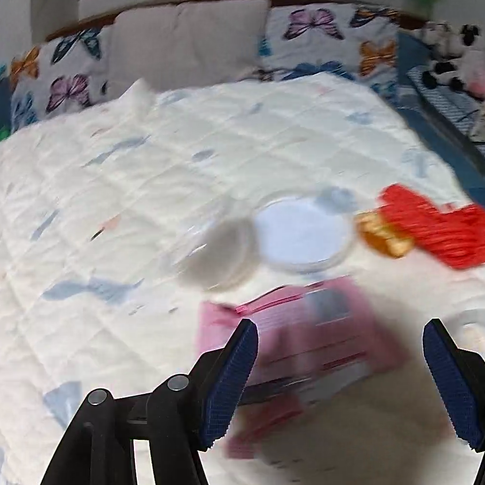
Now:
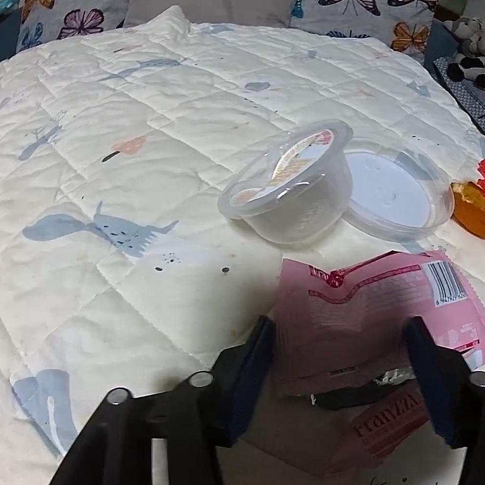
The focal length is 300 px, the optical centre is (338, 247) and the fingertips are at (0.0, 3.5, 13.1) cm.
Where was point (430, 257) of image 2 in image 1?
[319, 286]
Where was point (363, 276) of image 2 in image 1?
[253, 307]
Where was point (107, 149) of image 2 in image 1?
[94, 228]
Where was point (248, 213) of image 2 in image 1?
[178, 271]
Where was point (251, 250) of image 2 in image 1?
[189, 295]
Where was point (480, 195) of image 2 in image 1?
[385, 220]
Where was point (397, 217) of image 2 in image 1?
[305, 253]
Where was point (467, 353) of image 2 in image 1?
[345, 365]
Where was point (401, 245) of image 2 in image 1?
[307, 277]
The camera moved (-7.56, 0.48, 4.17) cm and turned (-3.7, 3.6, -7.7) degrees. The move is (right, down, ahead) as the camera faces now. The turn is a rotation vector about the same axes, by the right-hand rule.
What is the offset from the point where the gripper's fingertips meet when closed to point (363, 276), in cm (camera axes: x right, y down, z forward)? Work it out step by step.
In image 1: (253, 307)
Lens distortion: small
Corrected for the turn = (253, 307) rotated by (3.7, -3.6, 7.7) degrees = (227, 275)
Shift in x = 227 - 363 = -136 px
Pixels from centre = 227 - 338 = -111 px
Depth = (focal length · move right - pixels from centre · move ahead) / shift = (300 · (-7.56) - (-111) · 4.17) / (-136) = (-2268 - (-462.87)) / (-136) = -1805.13 / (-136) = 13.3 cm
Right of the camera = (x - centre x) · depth / focal length = (363 - 338) · 13.3 / 300 = 1.1 cm
Down from the camera = (y - centre y) · depth / focal length = (276 - 247) · 13.3 / 300 = 1.3 cm
Offset = (right, down, depth) - fingertips = (1.1, 1.3, 13.3) - (0.0, 3.5, 13.1) = (1.1, -2.2, 0.2) cm
Is that point where the fingertips would close? no
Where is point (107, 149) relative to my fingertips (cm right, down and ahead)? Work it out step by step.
In image 1: (94, 228)
Lens distortion: too large to triangulate
Estimated depth ≈ 14.6 cm
Right of the camera ≈ -15.3 cm
Down from the camera ≈ -6.5 cm
Offset = (right, down, depth) - fingertips = (-15.3, -6.5, 14.6) - (0.0, 3.5, 13.1) = (-15.3, -10.0, 1.5) cm
Is that point where the fingertips would close? no
